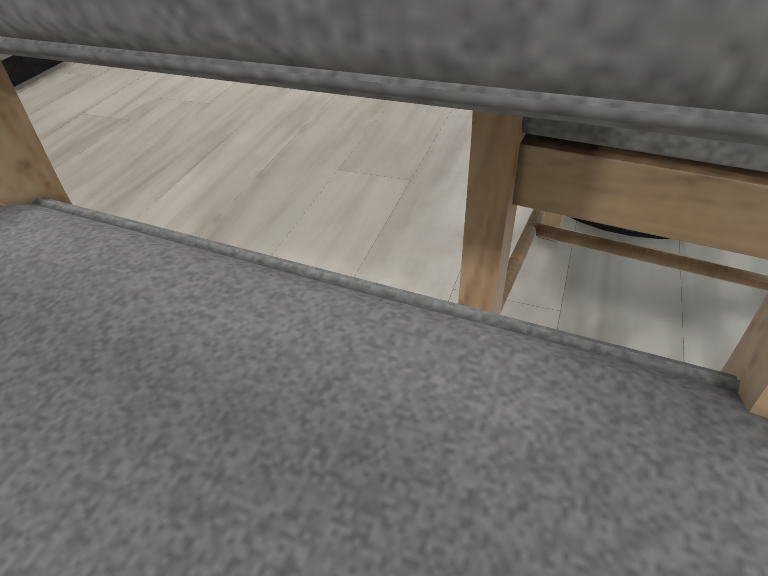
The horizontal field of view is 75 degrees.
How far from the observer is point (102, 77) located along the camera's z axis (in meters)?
1.711

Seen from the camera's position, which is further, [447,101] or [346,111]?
[346,111]

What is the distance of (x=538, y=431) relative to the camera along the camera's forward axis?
155 mm

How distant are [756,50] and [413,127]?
49.30 inches

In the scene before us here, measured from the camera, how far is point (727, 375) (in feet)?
0.576

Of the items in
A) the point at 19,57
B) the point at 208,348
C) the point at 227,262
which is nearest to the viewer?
the point at 208,348

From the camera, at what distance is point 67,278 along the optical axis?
0.219 meters

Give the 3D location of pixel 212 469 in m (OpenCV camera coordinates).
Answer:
(-0.052, 0.055, 0.151)

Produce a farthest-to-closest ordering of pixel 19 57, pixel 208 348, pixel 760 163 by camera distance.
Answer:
pixel 19 57
pixel 760 163
pixel 208 348

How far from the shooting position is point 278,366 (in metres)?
0.179

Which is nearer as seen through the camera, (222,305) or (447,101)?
(447,101)

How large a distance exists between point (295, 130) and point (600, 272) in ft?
2.819

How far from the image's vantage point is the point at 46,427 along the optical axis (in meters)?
0.164

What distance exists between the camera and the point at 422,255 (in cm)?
94.0

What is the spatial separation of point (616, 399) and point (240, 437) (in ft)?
0.397

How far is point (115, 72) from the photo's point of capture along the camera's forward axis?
1735mm

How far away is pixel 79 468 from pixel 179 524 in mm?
40

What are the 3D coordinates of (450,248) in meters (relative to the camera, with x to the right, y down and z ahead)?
(0.126, -0.075, 0.948)

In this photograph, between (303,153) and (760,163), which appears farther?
(303,153)

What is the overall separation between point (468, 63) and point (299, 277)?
5.22 inches

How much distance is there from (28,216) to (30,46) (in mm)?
116

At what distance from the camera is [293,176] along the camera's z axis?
117.0 cm

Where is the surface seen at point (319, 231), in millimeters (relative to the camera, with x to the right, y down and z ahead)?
(-131, -115, 1016)
